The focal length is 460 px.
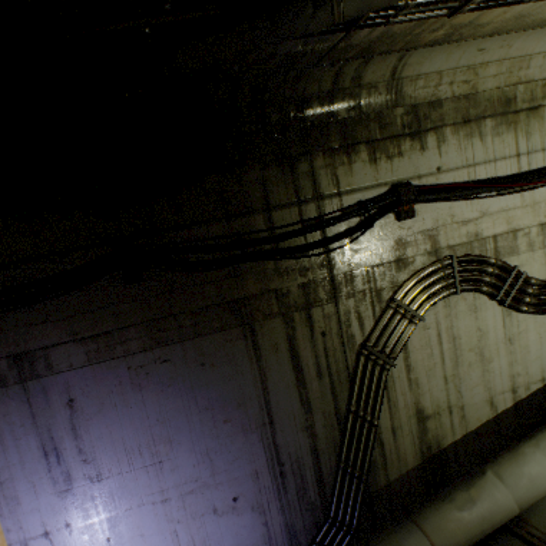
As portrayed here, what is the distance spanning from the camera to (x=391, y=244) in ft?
17.5

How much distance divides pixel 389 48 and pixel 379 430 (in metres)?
3.91

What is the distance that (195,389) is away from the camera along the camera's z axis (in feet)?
15.2

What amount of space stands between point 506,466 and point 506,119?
12.2ft

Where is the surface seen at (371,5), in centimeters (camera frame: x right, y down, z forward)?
(52, -148, 285)

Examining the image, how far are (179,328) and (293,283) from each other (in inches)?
51.0

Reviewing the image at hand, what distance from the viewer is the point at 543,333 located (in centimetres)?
601

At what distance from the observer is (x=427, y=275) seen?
547cm

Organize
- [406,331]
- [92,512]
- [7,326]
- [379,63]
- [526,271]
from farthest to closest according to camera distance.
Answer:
[526,271], [406,331], [379,63], [92,512], [7,326]

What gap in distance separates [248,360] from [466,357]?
2644 millimetres

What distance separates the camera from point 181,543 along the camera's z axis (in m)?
4.60

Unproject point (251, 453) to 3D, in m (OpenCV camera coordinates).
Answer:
(-0.25, 1.98, 4.84)

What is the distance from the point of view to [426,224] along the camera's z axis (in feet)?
17.9

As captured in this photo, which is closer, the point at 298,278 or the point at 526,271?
the point at 298,278

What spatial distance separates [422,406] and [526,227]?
7.87 feet

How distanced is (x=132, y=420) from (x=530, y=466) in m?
3.85

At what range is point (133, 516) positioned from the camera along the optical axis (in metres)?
4.43

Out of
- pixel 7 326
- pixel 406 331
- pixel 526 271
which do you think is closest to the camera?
pixel 7 326

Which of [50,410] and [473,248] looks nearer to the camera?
[50,410]

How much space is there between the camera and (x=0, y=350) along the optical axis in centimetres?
400

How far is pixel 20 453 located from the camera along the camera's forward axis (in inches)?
160

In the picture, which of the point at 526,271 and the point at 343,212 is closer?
the point at 343,212

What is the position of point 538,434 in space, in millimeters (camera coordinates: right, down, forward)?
(2577, 1633, 4811)
